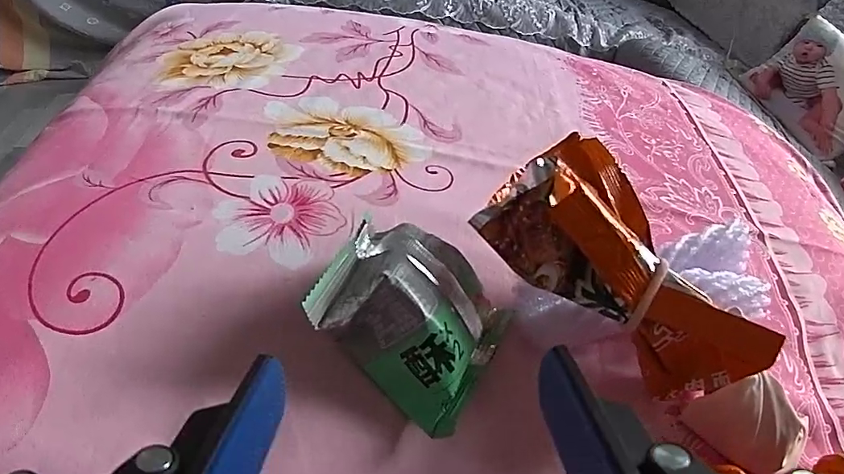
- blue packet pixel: Not in this picture
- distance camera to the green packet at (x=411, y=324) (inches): 6.7
